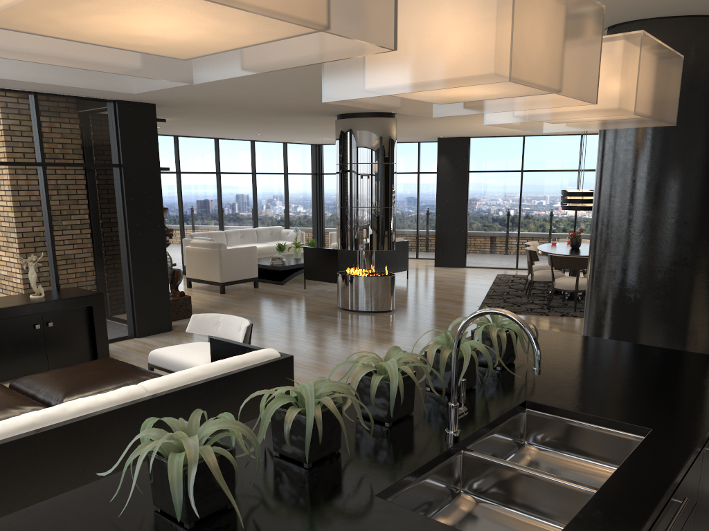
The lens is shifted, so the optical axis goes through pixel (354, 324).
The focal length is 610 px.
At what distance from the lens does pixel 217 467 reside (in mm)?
1364

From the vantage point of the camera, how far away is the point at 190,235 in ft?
40.0

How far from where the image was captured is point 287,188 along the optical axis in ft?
47.2

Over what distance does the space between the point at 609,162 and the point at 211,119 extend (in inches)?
265

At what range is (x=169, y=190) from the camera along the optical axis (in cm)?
1203

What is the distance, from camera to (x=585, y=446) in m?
2.08

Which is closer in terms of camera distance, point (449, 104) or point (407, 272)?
point (449, 104)

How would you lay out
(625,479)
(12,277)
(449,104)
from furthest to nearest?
(12,277) > (449,104) > (625,479)

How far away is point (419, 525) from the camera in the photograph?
140 centimetres

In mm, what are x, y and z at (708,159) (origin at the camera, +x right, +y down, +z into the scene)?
(2098, -977, 3621)

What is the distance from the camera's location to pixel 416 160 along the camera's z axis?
14347mm

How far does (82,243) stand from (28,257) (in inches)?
36.1

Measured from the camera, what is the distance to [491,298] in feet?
31.9

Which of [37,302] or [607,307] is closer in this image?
[607,307]

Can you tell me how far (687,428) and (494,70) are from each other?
1.31 m

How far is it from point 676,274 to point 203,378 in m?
2.92

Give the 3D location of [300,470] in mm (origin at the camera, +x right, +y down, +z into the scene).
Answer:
(-148, 400, 1665)

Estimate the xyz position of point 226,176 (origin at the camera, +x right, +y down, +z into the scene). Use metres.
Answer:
(-2.73, -3.15, 13.05)

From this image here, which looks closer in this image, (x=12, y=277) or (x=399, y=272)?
(x=12, y=277)

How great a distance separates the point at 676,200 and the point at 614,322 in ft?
2.69

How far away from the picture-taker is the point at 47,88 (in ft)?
19.5

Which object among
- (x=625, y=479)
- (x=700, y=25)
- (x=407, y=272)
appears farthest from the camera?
(x=407, y=272)

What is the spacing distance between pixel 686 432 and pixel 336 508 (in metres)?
1.17
